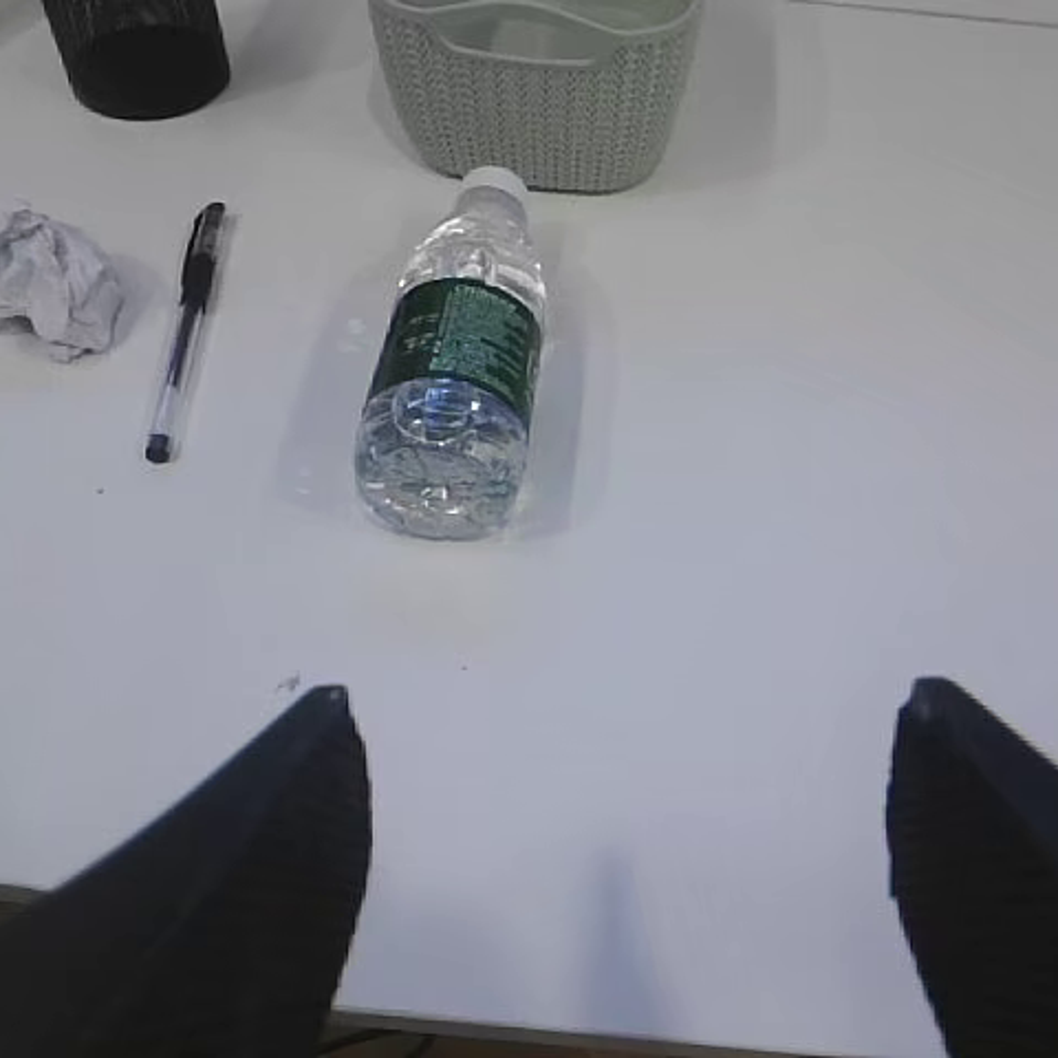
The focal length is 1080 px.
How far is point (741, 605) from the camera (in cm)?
39.2
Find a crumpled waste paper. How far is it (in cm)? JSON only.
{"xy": [18, 272], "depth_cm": 42.9}
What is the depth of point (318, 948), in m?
0.102
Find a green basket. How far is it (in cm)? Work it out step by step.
Location: (534, 84)
Opposite edges: (391, 96), (682, 96)
Size in pixels = 682 − 391 = 291 px
Actual size ≈ 13.5 cm
Distance = focal length × actual size ÷ size in pixels = 1080 × 13.5 ÷ 291 = 50.1 cm
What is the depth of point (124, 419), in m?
0.428
